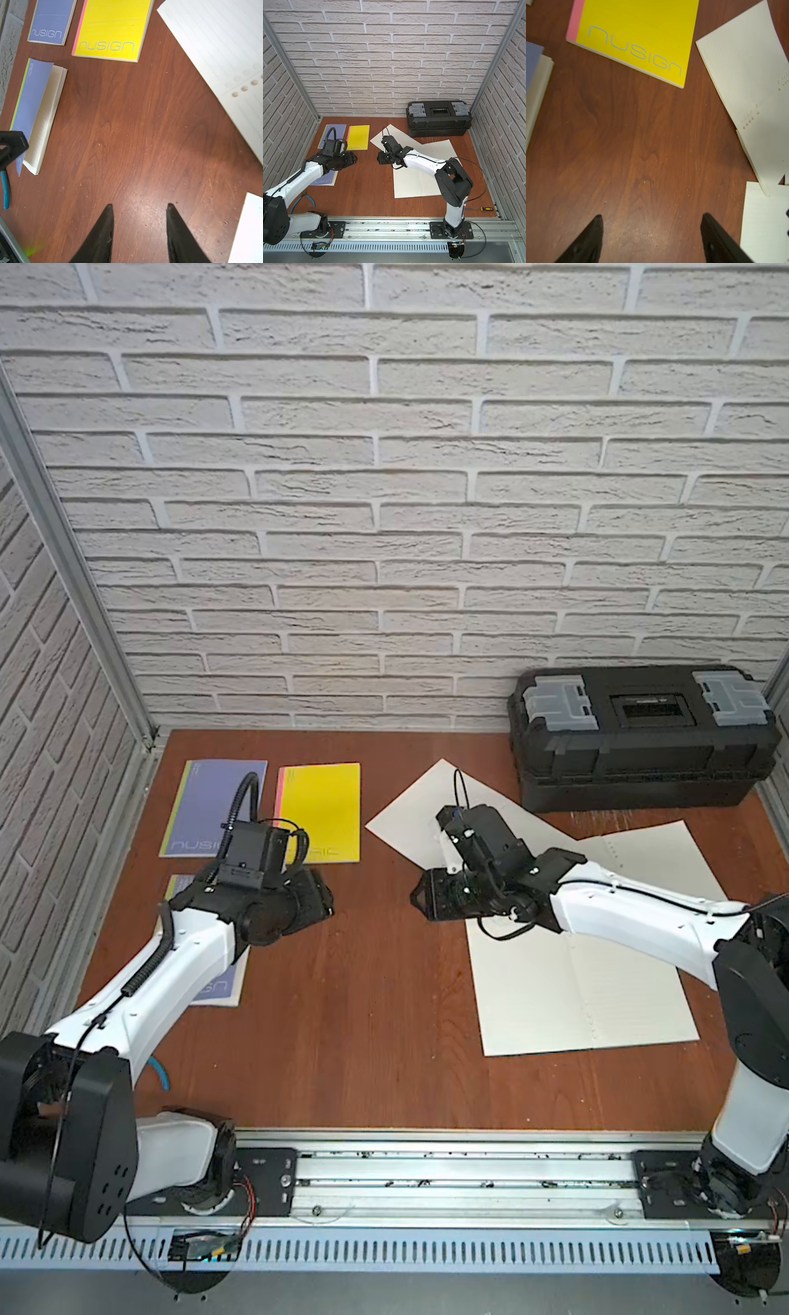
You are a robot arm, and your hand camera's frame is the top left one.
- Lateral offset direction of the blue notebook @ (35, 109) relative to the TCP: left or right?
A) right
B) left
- B
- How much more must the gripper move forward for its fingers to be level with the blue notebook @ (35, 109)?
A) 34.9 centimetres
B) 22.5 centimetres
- B
